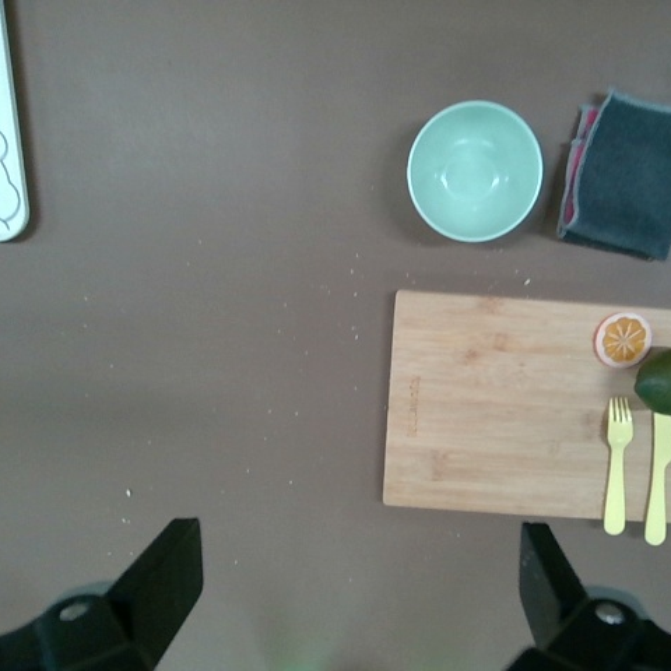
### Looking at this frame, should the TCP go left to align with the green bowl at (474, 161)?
No

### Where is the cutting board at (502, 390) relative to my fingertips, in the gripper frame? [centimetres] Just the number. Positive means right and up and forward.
[11.9, -4.1, 39.6]

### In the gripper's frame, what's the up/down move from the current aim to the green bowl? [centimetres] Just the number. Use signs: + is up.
18.6

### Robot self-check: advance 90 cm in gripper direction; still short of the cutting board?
No

